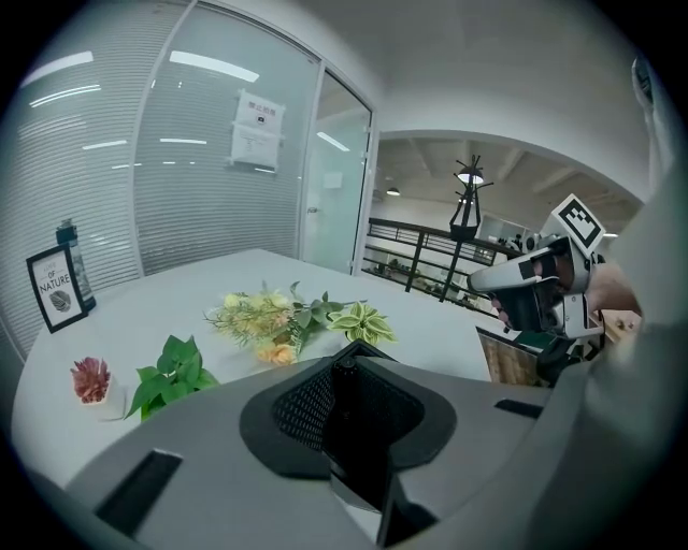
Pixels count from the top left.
**Estimate the distance between the camera and the point at 248,193. In metres, please. Digits only.**
0.87

**From where this photo was taken, how far away is the point at 301,208? In metres, please. Digits only.**
1.23

**how far away is the point at 301,208 from the point at 248,193
In metres, please. Digits only.**
0.44

**Measure the straight-line distance from the point at 208,258 to the point at 392,153. In metres, please. Digits only.**
4.66

